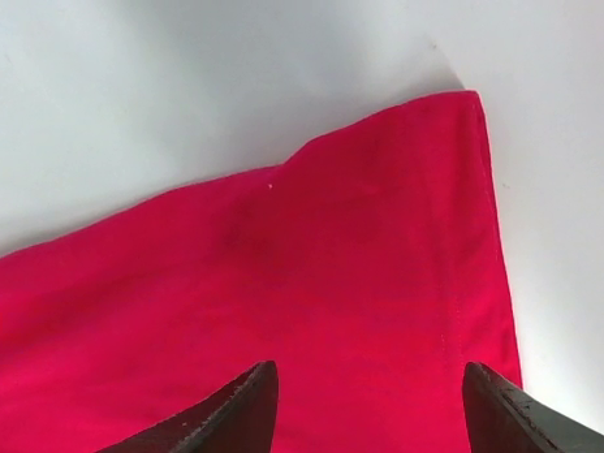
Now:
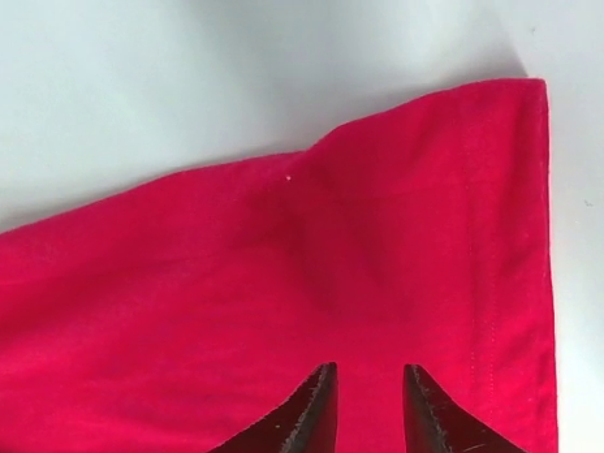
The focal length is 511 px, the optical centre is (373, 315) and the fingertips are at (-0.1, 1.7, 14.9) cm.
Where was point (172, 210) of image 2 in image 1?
[167, 224]
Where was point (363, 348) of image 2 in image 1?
[343, 341]
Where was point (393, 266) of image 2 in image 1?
[364, 261]
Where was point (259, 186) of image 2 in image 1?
[243, 198]
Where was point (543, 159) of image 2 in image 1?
[483, 158]
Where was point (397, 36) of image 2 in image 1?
[351, 62]
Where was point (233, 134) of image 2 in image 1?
[217, 154]
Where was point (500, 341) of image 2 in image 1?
[465, 323]
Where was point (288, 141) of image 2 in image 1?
[266, 156]
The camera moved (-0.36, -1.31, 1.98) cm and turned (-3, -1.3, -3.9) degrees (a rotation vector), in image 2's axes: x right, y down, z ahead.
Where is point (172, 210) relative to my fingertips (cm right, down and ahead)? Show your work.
Same point in image 1: (167, 224)
Lens distortion: small
Corrected for the turn = (167, 224) rotated by (3, 1.3, 3.9) degrees = (186, 184)
Disparity in y = 184 − 210 = -26 px
Pixels from centre = 184 − 315 = -131 px
Depth = (focal length × move down − pixels from centre × move ahead) ÷ disparity = (511 × (-1.31) − (-131) × 1.98) ÷ (-26) = (-669.41 − (-259.38)) ÷ (-26) = -410.03 ÷ (-26) = 15.8 cm
Right of the camera = (x − centre x) × depth ÷ focal length = (172 − 373) × 15.8 ÷ 511 = -6.2 cm
Down from the camera = (y − centre y) × depth ÷ focal length = (210 − 315) × 15.8 ÷ 511 = -3.2 cm
Offset = (right, down, depth) − fingertips = (-6.2, -3.2, 15.8) − (-0.1, 1.7, 14.9) = (-6.1, -4.9, 0.9) cm
Between the fingers? no
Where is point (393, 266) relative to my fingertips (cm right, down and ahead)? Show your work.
Same point in image 1: (364, 261)
Lens distortion: small
Corrected for the turn = (364, 261) rotated by (3, 1.3, 3.9) degrees = (380, 234)
Disparity in y = 234 − 266 = -32 px
Pixels from centre = 234 − 315 = -81 px
Depth = (focal length × move down − pixels from centre × move ahead) ÷ disparity = (511 × (-1.31) − (-81) × 1.98) ÷ (-32) = (-669.41 − (-160.38)) ÷ (-32) = -509.03 ÷ (-32) = 15.9 cm
Right of the camera = (x − centre x) × depth ÷ focal length = (393 − 373) × 15.9 ÷ 511 = 0.6 cm
Down from the camera = (y − centre y) × depth ÷ focal length = (266 − 315) × 15.9 ÷ 511 = -1.5 cm
Offset = (right, down, depth) − fingertips = (0.6, -1.5, 15.9) − (-0.1, 1.7, 14.9) = (0.7, -3.2, 1.0) cm
Between the fingers? no
